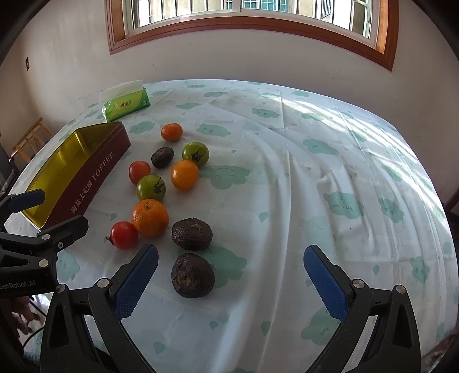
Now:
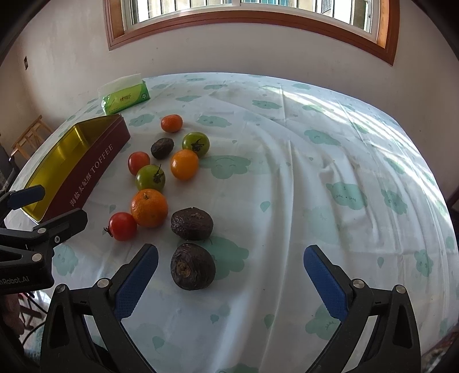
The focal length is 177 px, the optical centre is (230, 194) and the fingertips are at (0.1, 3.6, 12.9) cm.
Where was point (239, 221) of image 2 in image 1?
[238, 231]
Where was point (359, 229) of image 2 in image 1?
[355, 239]
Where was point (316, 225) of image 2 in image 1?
[312, 235]
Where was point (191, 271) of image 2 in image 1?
[191, 280]
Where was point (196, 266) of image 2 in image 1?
[197, 275]
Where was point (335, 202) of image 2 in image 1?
[332, 212]
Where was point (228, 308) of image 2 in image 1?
[227, 315]
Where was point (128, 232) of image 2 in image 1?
[129, 241]
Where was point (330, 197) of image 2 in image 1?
[326, 207]
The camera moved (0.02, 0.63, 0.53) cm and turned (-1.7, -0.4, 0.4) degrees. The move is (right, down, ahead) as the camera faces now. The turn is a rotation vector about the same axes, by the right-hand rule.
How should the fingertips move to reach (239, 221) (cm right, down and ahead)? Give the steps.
Same point in image 1: (238, 231)
Lens distortion: small
Corrected for the turn = (238, 231) rotated by (1.7, 0.4, -0.4) degrees = (239, 226)
Shift in y = 226 - 221 = 5 px, too small to triangulate
Depth by eye: about 18.1 cm
Right of the camera = (x - centre x) * depth / focal length = (239 - 230) * 18.1 / 177 = 0.9 cm
Down from the camera = (y - centre y) * depth / focal length = (221 - 194) * 18.1 / 177 = 2.8 cm
Offset = (right, down, depth) - fingertips = (0.9, 2.8, 18.1) - (0.1, 3.6, 12.9) = (0.8, -0.8, 5.2) cm
Between the fingers? no
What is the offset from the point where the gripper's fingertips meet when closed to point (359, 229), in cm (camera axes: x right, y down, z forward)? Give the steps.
Same point in image 1: (355, 239)
Lens distortion: too large to triangulate
Depth by eye: about 16.7 cm
Right of the camera: about 15.5 cm
Down from the camera: about 4.3 cm
Offset = (right, down, depth) - fingertips = (15.5, 4.3, 16.7) - (0.1, 3.6, 12.9) = (15.4, 0.7, 3.8) cm
Between the fingers? no
